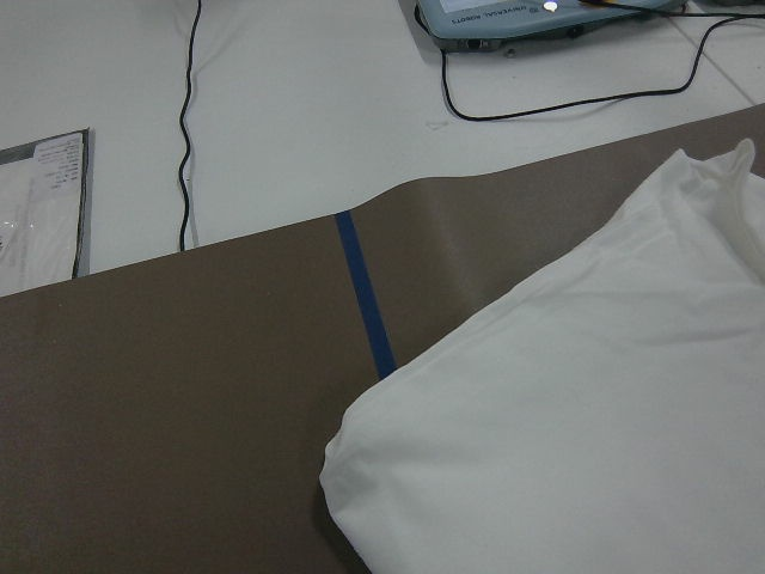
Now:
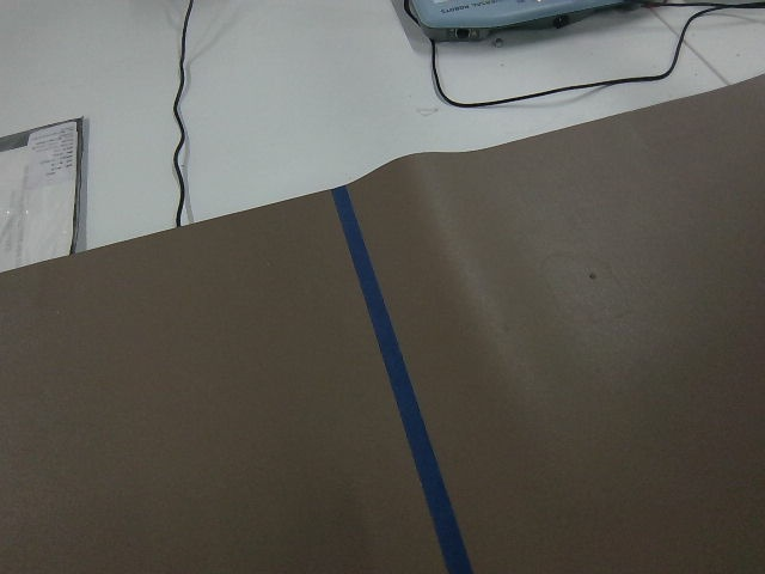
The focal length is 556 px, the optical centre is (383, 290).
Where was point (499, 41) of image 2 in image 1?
[511, 51]
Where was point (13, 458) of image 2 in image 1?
[6, 495]
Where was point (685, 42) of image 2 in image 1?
[704, 53]
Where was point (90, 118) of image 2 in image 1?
[96, 130]
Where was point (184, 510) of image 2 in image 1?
[177, 555]
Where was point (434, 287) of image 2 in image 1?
[438, 321]
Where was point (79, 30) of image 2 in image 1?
[87, 38]
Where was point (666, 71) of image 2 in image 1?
[684, 84]
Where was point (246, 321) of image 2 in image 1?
[245, 354]
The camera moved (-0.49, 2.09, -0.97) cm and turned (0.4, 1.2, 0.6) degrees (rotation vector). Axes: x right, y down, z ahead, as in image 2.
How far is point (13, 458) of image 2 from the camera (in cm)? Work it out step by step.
In image 1: (6, 495)
Lens distortion: small
Without the rotation = (6, 495) rotated by (-0.4, -1.2, -0.6) degrees = (-10, 507)
Disparity in y = 507 - 458 = 49 px
Pixels from centre = 507 - 290 = 217 px
Depth = (focal length * move down - pixels from centre * move ahead) / disparity = (556 * 2.09 - 217 * (-0.97)) / 49 = (1162.04 - (-210.49)) / 49 = 1372.53 / 49 = 28.0 cm
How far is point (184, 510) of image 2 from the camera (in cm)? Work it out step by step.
In image 1: (177, 555)
Lens distortion: small
Without the rotation = (177, 555) rotated by (-0.4, -1.2, -0.6) degrees = (166, 564)
Disparity in y = 564 - 510 = 54 px
Pixels from centre = 564 - 290 = 274 px
Depth = (focal length * move down - pixels from centre * move ahead) / disparity = (556 * 2.09 - 274 * (-0.97)) / 54 = (1162.04 - (-265.78)) / 54 = 1427.82 / 54 = 26.4 cm
